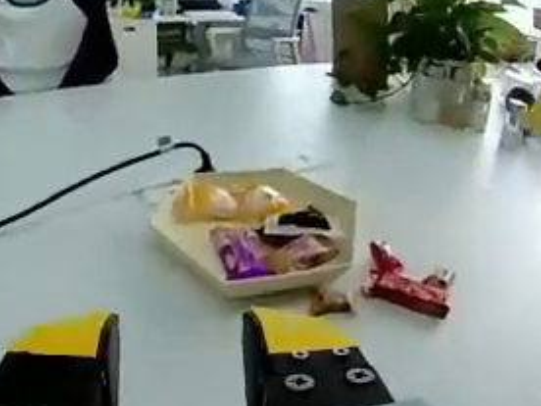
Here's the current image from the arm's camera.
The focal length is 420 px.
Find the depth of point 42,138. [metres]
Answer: 0.618 meters.
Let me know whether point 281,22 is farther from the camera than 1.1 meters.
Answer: Yes.
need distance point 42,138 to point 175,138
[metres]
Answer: 0.234 meters.
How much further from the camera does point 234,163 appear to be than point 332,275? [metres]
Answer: 0.232 meters.
